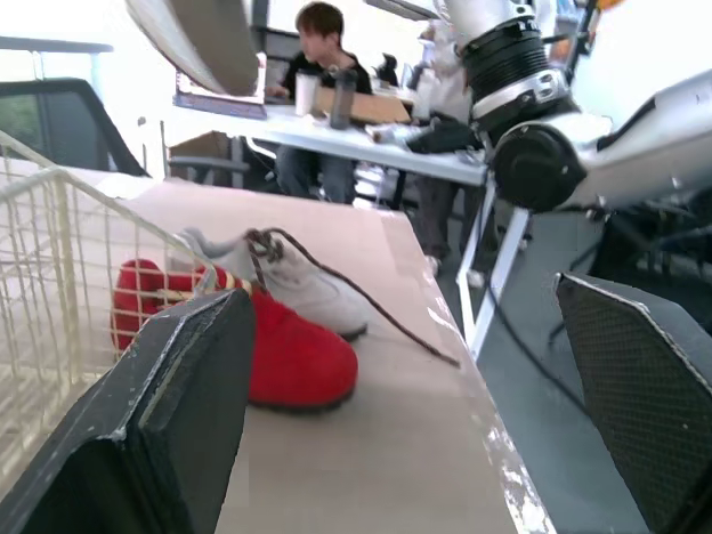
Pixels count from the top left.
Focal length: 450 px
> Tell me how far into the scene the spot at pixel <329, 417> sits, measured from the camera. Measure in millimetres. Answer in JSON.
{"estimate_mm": 286}
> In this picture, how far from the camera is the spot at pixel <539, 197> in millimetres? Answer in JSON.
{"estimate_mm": 321}
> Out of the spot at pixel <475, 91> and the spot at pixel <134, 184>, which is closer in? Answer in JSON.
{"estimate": "spot at pixel <475, 91>"}
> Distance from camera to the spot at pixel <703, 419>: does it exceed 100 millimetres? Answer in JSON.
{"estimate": false}
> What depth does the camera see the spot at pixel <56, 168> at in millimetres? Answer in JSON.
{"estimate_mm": 196}
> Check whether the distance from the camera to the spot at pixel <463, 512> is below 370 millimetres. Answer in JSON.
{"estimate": true}
